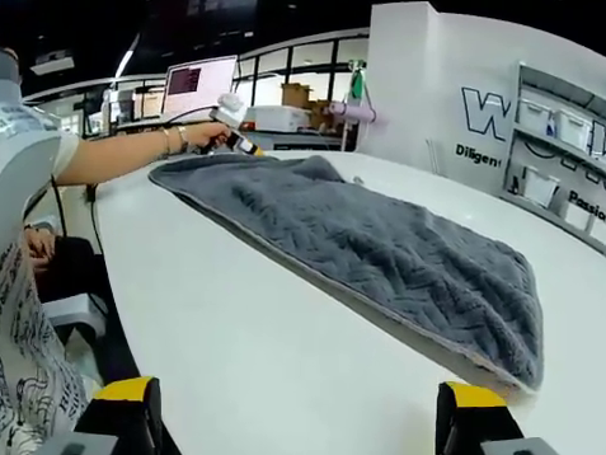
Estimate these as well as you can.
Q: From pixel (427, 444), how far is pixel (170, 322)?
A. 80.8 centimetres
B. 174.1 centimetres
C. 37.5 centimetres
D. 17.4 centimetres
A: D
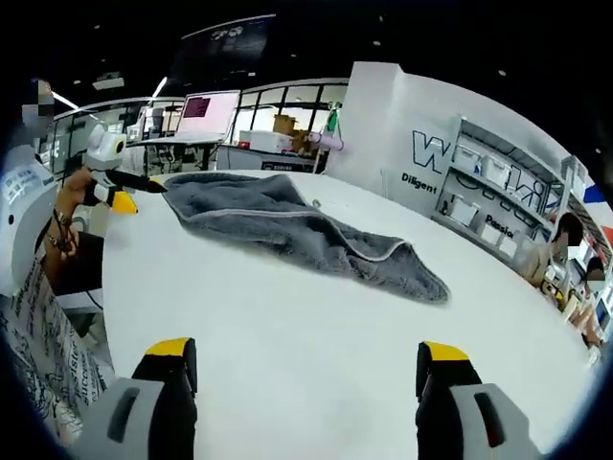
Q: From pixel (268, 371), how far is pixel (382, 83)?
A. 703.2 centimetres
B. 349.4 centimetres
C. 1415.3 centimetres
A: B
